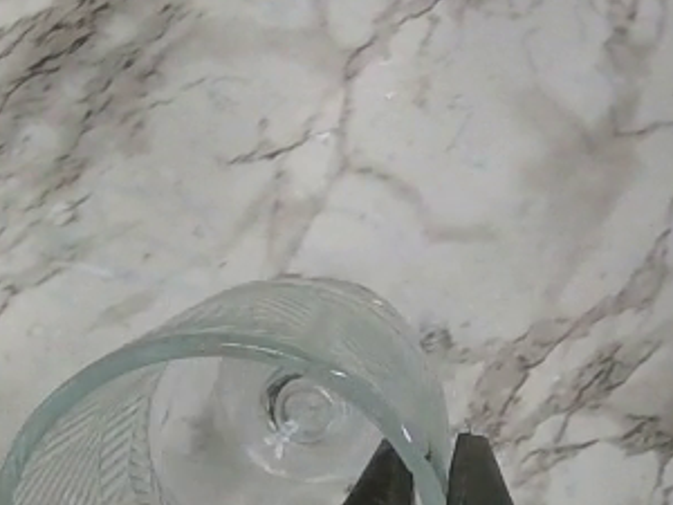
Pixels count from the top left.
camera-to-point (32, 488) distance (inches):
5.5
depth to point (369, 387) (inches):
5.0
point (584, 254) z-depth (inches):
11.9
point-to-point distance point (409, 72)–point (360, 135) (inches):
1.1
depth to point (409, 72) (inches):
11.9
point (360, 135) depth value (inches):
11.6
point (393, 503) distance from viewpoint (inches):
4.3
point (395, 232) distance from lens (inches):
11.5
